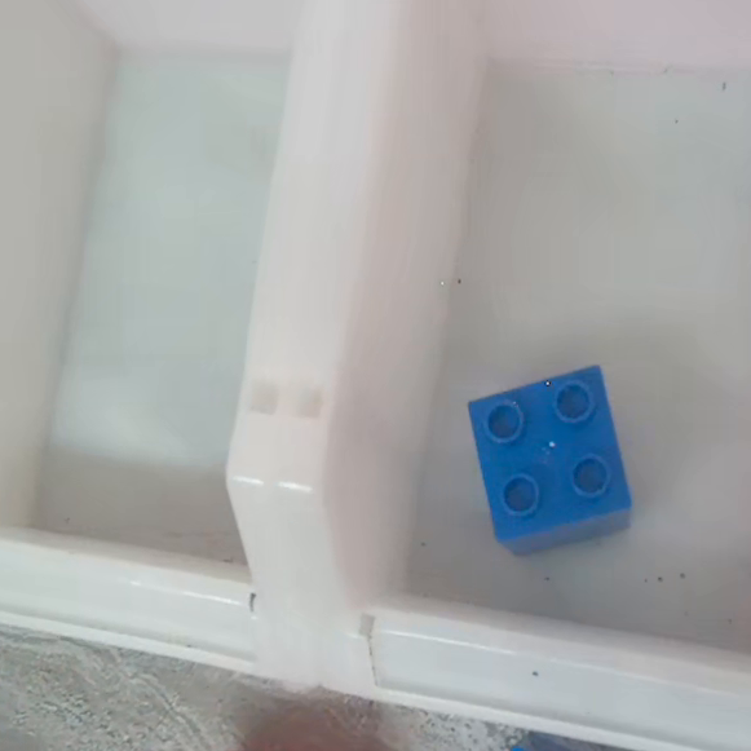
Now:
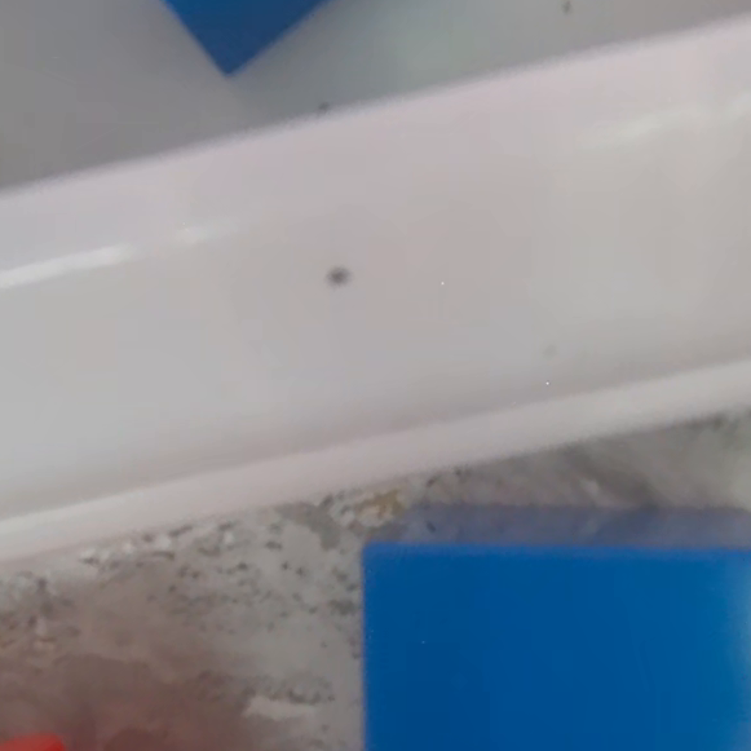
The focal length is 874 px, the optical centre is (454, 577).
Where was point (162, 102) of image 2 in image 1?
[487, 555]
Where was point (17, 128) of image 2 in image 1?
[436, 541]
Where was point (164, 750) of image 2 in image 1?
out of view
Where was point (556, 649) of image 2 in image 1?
out of view
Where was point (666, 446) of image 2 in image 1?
out of view
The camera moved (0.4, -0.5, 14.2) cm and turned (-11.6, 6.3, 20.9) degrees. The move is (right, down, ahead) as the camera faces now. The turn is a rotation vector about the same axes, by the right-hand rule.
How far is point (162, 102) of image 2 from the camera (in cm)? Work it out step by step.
In image 1: (487, 555)
Lens distortion: small, but non-square pixels can throw off triangulation
Estimated depth ≈ 9.1 cm
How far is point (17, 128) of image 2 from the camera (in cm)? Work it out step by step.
In image 1: (436, 541)
Lens distortion: small, but non-square pixels can throw off triangulation
Estimated depth ≈ 9.2 cm
